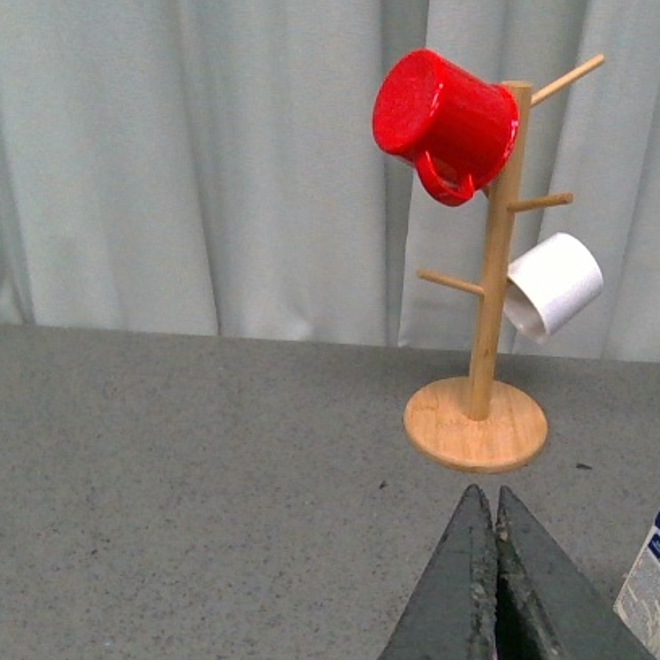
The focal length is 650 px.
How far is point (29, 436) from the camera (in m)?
0.537
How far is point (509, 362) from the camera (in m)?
0.686
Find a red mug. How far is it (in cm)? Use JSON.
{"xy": [441, 118], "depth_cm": 37.9}
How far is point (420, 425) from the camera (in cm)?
56.3
